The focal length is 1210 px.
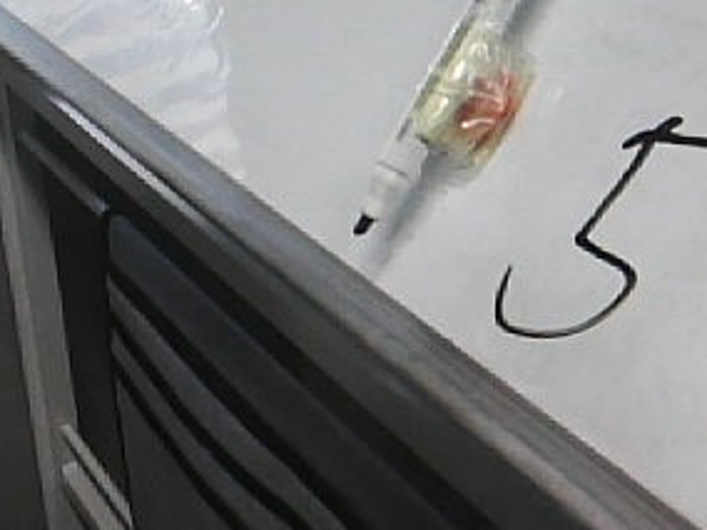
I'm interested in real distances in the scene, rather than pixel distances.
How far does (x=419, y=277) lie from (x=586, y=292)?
0.071 metres

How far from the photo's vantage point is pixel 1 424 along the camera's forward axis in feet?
3.606

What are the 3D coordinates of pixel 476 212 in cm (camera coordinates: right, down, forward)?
(4.2, -1.8, 41.3)

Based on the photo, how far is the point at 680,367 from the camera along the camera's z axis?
0.332 metres

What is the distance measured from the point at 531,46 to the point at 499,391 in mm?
132

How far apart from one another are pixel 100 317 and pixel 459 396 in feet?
1.856

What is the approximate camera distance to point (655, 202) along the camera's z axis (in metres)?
0.363

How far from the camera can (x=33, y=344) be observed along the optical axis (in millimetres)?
1041

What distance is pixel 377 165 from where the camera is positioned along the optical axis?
420 millimetres

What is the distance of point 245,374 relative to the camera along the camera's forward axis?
63.8 cm

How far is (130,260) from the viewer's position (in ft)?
2.498

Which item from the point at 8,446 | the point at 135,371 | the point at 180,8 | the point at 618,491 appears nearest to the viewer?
the point at 618,491

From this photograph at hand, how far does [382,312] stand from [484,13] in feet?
0.352

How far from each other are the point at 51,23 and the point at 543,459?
471 mm

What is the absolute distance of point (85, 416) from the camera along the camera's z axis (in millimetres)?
1052

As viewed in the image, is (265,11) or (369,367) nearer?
(369,367)

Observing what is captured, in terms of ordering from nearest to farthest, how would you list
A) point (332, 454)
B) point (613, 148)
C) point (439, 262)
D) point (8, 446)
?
point (613, 148)
point (439, 262)
point (332, 454)
point (8, 446)

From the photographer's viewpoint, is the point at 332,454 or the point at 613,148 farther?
the point at 332,454

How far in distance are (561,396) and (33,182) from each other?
0.697 metres

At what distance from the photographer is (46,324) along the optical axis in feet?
3.397

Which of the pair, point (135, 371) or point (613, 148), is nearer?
point (613, 148)

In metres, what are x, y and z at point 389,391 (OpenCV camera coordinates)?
(0.012, 0.044, 0.415)

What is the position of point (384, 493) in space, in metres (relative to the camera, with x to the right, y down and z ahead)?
(0.013, 0.098, 0.518)
